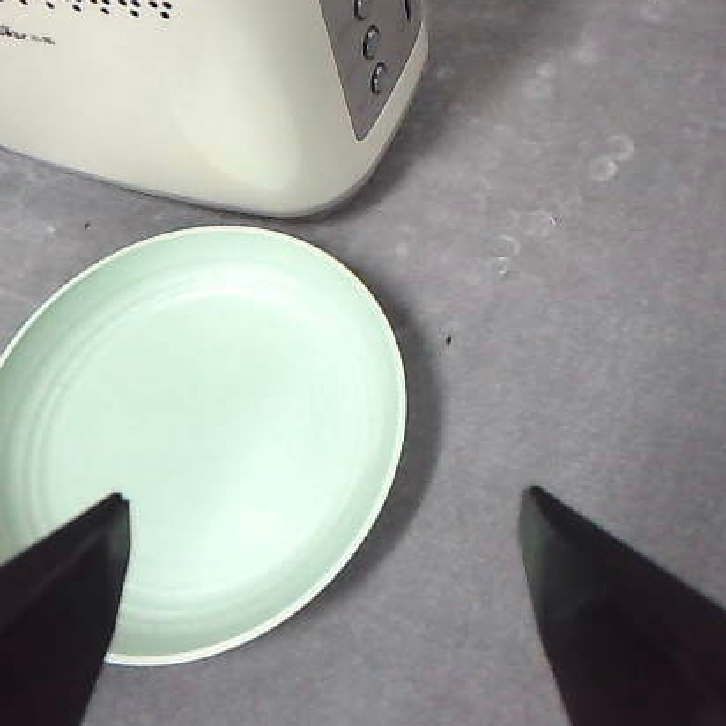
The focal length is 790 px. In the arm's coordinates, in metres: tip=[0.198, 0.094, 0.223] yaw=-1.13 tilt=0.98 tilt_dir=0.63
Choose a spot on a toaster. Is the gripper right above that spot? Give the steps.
Toaster: pixel (222, 55)
Spot straight below the gripper: (470, 711)
Gap right in the picture ≈ -0.061 m
Gap up in the picture ≈ 0.210 m
Picture right, in the arm's axes = (cos(yaw), sin(yaw)) = (cos(-1.13), sin(-1.13)) = (0.427, -0.904)
Picture up, in the arm's axes = (-sin(yaw), cos(yaw)) = (0.904, 0.427)
Move = gap right · picture right + gap up · picture up = -0.061 · (0.427, -0.904) + 0.210 · (0.904, 0.427) = (0.164, 0.145) m
Goal = tip + move = (0.198, 0.094) + (0.164, 0.145) = (0.362, 0.239) m
Distance to move = √(0.164² + 0.145²) = 0.219 m
Lined up (within 0.02 m)? 0.219 ≥ 0.02, so no
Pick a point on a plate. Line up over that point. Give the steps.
Plate: pixel (214, 376)
Spot straight below the gripper: (470, 711)
Gap right in the picture ≈ -0.106 m
Gap up in the picture ≈ 0.144 m
Picture right, in the arm's axes = (cos(yaw), sin(yaw)) = (cos(-1.13), sin(-1.13)) = (0.427, -0.904)
Picture up, in the arm's axes = (-sin(yaw), cos(yaw)) = (0.904, 0.427)
Move = gap right · picture right + gap up · picture up = -0.106 · (0.427, -0.904) + 0.144 · (0.904, 0.427) = (0.085, 0.157) m
Goal = tip + move = (0.198, 0.094) + (0.085, 0.157) = (0.283, 0.251) m
Distance to move = √(0.085² + 0.157²) = 0.179 m
Lined up before the move (within 0.02 m)? 0.179 ≥ 0.02, so no
